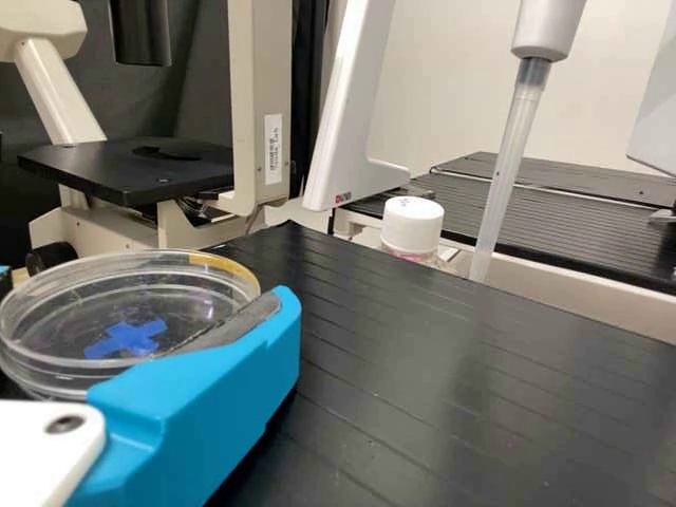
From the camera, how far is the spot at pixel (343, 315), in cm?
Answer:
22.8
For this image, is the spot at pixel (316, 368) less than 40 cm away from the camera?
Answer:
yep
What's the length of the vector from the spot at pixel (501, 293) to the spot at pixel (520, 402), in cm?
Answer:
9.9
